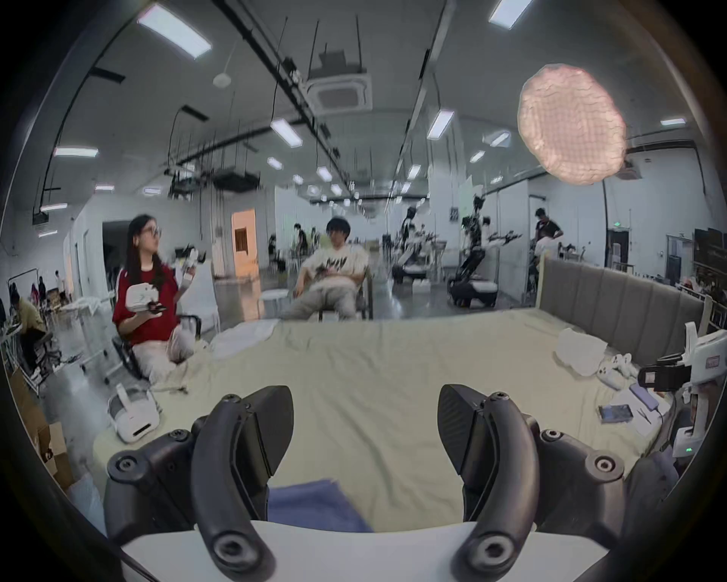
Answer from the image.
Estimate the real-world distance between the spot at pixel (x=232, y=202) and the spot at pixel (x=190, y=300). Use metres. 5.94 metres
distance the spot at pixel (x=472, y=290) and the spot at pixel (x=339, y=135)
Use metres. 6.55 metres
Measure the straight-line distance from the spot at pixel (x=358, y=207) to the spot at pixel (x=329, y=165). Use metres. 1.88 metres
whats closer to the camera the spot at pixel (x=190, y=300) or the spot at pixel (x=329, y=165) the spot at pixel (x=190, y=300)
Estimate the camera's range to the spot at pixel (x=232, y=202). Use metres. 6.13 metres
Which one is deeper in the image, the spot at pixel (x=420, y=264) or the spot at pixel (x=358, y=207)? the spot at pixel (x=358, y=207)
